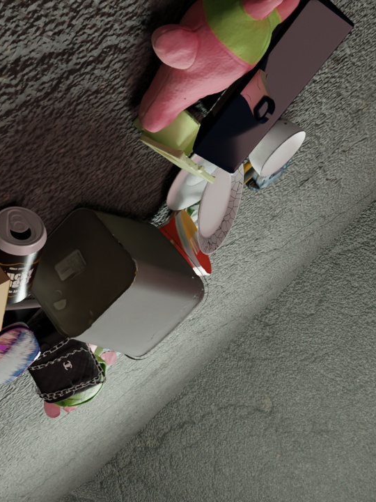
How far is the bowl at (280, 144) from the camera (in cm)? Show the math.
Edge pixels: (297, 124), (256, 172)
Real span: about 11.8 cm
Apparent span = sqrt((297 - 256)^2 + (172 - 124)^2) = 63 px
Focal length: about 640 px
Depth = focal length * real span / apparent span = 640 * 11.8 / 63 = 119.9 cm
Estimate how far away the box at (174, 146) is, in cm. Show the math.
Edge pixels: (134, 123), (214, 178)
Real span: about 13.9 cm
Apparent span = sqrt((214 - 134)^2 + (178 - 123)^2) = 97 px
Depth = focal length * real span / apparent span = 640 * 13.9 / 97 = 91.7 cm
